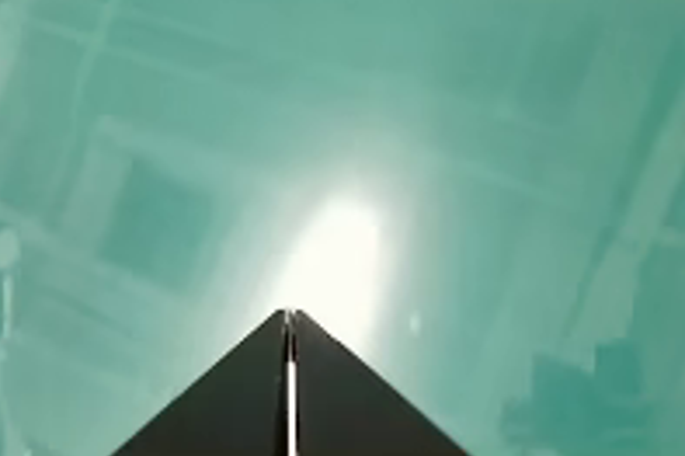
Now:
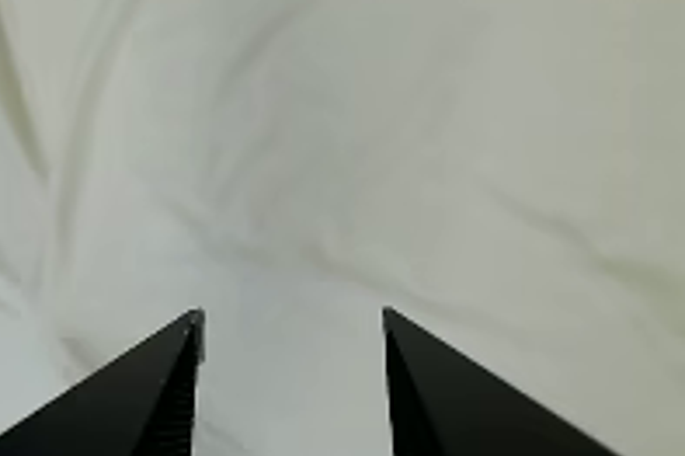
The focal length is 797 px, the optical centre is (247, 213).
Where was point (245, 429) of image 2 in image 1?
out of view
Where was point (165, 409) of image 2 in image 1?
on the gripper
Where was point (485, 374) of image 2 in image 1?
on the gripper
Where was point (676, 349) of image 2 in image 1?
out of view
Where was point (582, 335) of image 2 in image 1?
out of view
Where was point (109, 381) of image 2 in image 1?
on the gripper
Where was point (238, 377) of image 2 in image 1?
out of view
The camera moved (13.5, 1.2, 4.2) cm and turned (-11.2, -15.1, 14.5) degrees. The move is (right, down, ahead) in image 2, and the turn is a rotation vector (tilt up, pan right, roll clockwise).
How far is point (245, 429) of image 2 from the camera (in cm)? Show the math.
Match in image 1: out of view, so can't triangulate
Depth ≈ 45.9 cm
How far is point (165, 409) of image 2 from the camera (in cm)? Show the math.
Match in image 1: it moves with the camera, so can't triangulate
Depth ≈ 13.5 cm
